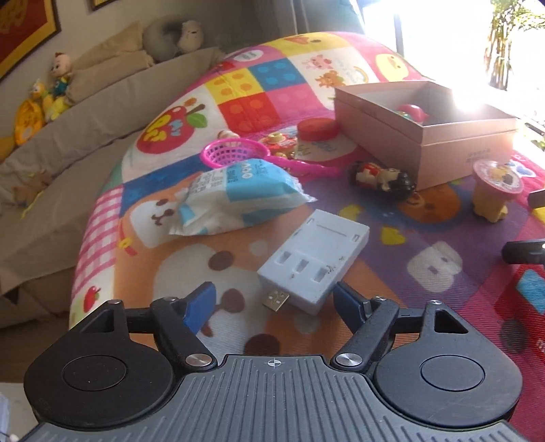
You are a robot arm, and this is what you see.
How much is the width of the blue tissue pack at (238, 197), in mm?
60 mm.
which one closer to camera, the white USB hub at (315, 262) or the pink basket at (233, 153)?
The white USB hub.
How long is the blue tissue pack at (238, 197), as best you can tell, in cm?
10.8 cm.
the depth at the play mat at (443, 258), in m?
0.164 m.
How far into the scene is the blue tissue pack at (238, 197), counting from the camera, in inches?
8.2 in.
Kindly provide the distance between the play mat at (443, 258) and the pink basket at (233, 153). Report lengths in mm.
271 mm.
